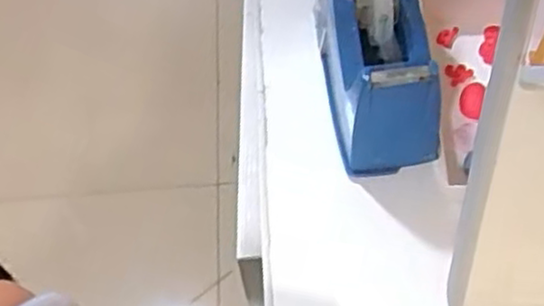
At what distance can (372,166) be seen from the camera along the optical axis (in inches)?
16.60

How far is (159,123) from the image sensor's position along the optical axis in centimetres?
212.9

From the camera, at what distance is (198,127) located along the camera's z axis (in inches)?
82.33

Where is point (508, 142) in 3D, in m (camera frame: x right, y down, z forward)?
(0.095, -0.004, 0.282)

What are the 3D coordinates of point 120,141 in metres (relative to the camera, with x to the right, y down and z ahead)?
(-0.437, -0.035, 2.129)

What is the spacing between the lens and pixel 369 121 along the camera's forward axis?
38.9 cm

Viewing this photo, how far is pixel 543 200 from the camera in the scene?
30.6 centimetres

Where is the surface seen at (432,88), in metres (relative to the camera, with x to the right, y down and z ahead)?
(0.084, -0.034, 0.370)

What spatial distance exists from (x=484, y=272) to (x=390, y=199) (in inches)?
3.70

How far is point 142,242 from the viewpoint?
1.386 meters

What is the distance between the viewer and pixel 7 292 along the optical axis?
29.8 cm

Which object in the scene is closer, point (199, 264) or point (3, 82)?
point (199, 264)

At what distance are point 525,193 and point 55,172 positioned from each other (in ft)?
6.325

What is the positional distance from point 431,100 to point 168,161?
1.762 m

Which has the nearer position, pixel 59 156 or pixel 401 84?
pixel 401 84

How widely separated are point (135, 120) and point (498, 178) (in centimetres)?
191.7

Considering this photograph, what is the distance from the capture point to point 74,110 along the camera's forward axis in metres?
2.153

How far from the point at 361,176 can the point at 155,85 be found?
69.81 inches

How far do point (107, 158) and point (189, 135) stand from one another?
0.796 ft

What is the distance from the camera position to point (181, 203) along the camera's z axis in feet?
4.527

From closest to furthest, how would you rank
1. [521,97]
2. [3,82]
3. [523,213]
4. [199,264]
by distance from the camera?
[521,97]
[523,213]
[199,264]
[3,82]

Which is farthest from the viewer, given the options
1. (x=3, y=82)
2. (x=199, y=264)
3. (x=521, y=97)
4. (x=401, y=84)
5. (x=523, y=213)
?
(x=3, y=82)

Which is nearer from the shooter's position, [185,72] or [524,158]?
[524,158]
